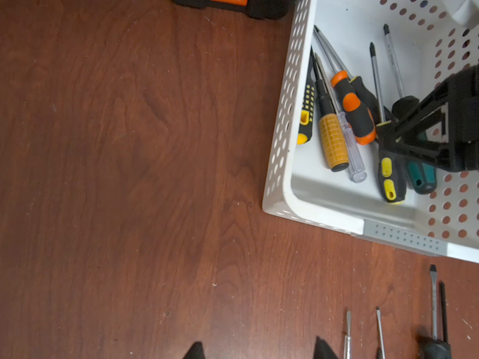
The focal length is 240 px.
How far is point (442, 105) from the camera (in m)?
0.213
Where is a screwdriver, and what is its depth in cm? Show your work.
Location: (360, 119)
Endpoints: (318, 29), (370, 141)
Size in pixels = sqrt((370 - 318)^2 + (141 - 29)^2) = 123 px
Physical size ≈ 14.1 cm
Distance from the camera = focal length * physical size / size in pixels = 240 * 14.1 / 123 = 27.5 cm
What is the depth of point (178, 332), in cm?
20.3
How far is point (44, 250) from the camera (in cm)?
18.5
